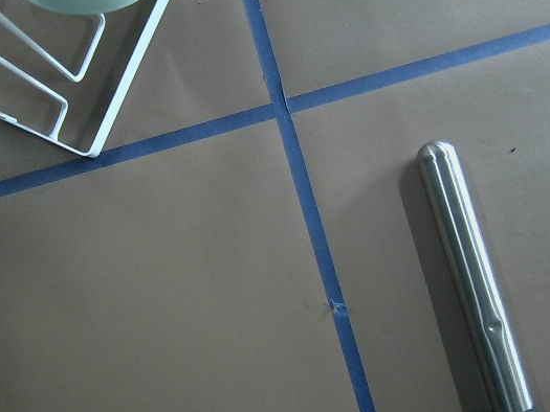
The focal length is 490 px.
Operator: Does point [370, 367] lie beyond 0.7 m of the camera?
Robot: no
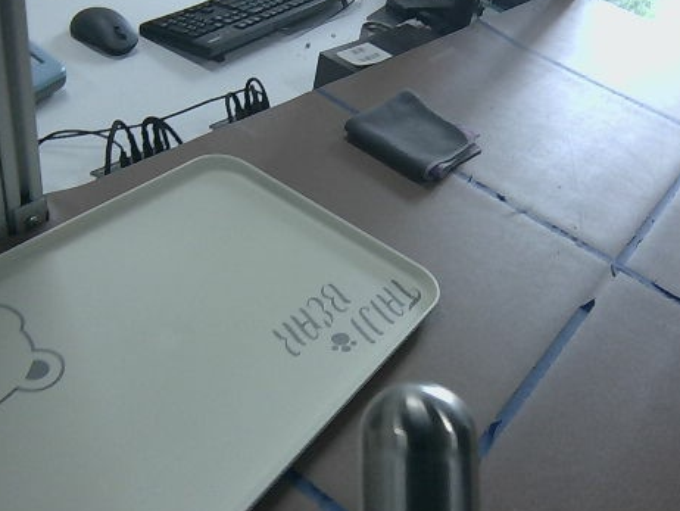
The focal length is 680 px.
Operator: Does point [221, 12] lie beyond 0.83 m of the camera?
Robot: yes
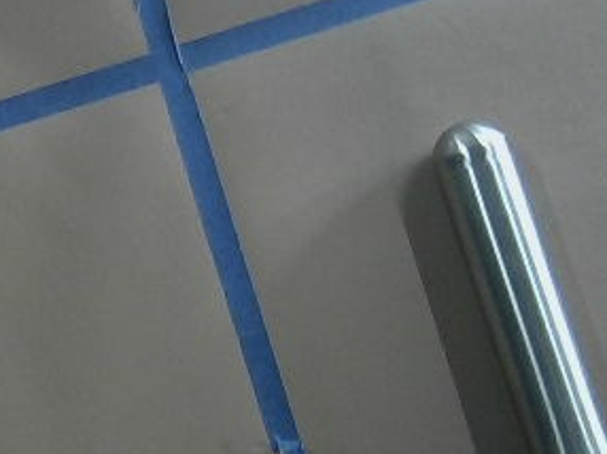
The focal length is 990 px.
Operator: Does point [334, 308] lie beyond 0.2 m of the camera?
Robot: yes
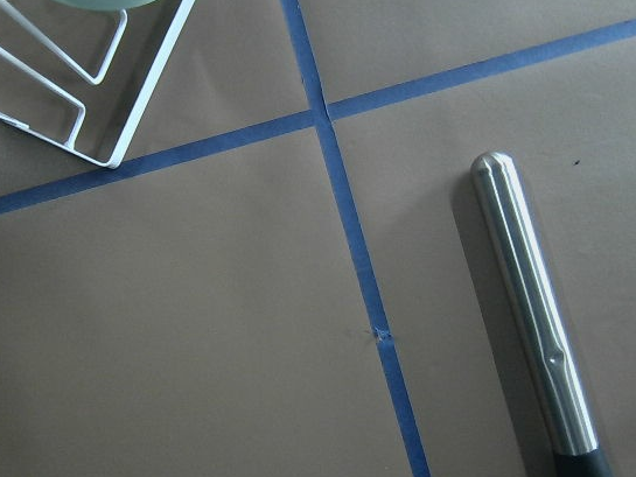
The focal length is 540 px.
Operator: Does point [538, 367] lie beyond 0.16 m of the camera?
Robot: yes
